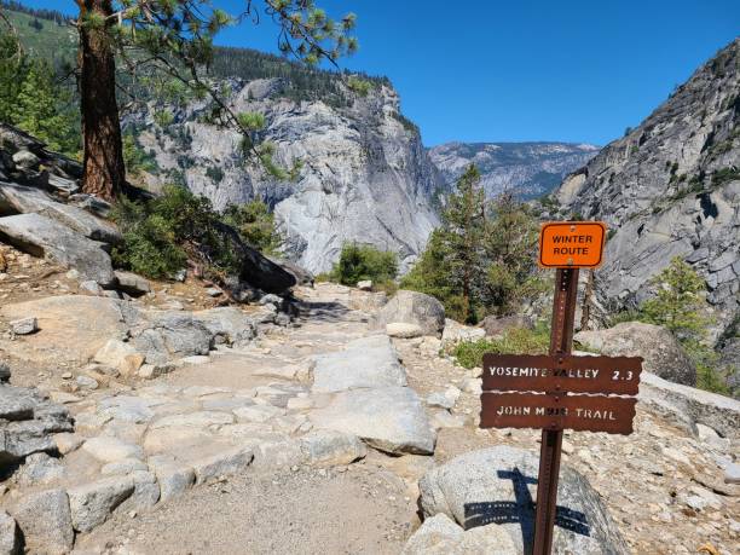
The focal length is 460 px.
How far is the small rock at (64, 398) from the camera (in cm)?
520.3
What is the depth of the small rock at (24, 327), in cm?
632.0
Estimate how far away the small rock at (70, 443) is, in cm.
426.2
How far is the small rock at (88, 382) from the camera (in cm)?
567.2
